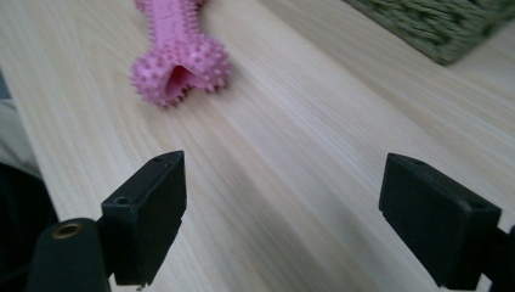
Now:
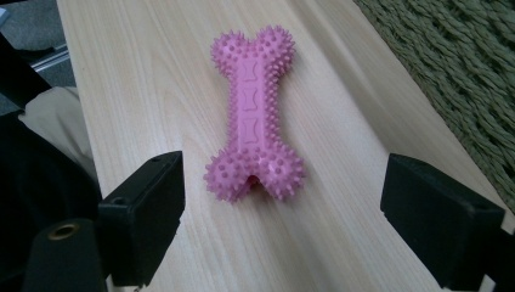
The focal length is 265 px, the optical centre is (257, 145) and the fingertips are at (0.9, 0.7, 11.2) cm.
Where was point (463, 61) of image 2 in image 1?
out of view
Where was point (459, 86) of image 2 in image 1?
out of view
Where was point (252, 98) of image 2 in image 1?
[168, 8]
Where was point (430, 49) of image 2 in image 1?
out of view
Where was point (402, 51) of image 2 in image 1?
out of view
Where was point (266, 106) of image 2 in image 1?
[182, 11]
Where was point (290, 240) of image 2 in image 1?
[230, 128]
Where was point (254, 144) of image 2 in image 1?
[174, 39]
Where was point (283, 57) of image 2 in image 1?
out of view
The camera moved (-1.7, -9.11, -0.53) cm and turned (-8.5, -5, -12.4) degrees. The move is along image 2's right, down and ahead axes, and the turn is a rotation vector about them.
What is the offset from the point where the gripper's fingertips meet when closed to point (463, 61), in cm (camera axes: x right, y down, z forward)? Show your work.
In image 1: out of view, so can't triangulate
Estimated depth ≈ 14.0 cm
Right of the camera = (x - centre x) · depth / focal length = (463 - 257) · 14.0 / 265 = 10.9 cm
Down from the camera = (y - centre y) · depth / focal length = (61 - 145) · 14.0 / 265 = -4.4 cm
From the fingertips = (right, down, depth) - fingertips = (10.9, -4.4, 14.0) - (0.9, 0.7, 11.2) = (10.0, -5.1, 2.8) cm
Would closing now pinch that exact spot? no
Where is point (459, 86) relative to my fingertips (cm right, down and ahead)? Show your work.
In image 1: out of view, so can't triangulate
Estimated depth ≈ 14.7 cm
Right of the camera ≈ 11.4 cm
Down from the camera ≈ -3.3 cm
From the fingertips = (right, down, depth) - fingertips = (11.4, -3.3, 14.7) - (0.9, 0.7, 11.2) = (10.5, -4.0, 3.5) cm
Would closing now pinch that exact spot? no
